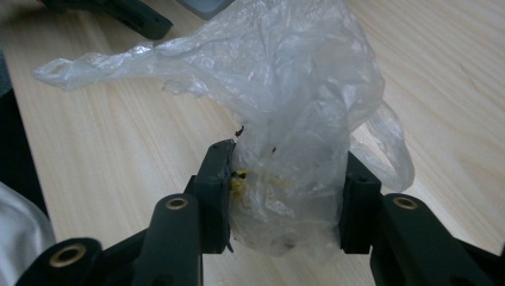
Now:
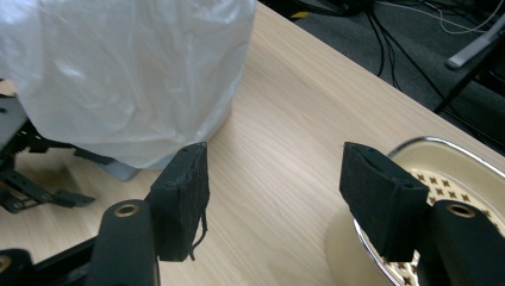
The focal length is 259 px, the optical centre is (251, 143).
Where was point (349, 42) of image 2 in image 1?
out of view
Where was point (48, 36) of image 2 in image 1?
out of view
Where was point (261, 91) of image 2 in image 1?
out of view
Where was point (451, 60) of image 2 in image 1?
out of view
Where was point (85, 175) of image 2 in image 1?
[153, 7]
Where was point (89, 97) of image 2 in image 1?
out of view
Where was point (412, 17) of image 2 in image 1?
out of view
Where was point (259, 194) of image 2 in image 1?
[430, 53]
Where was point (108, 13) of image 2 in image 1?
out of view
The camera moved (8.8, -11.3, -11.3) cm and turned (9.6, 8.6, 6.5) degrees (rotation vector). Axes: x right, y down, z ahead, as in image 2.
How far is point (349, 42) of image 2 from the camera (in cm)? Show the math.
In image 1: out of view, so can't triangulate
Depth: about 149.6 cm
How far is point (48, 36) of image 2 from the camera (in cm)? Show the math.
In image 1: out of view, so can't triangulate
Depth: about 15.1 cm
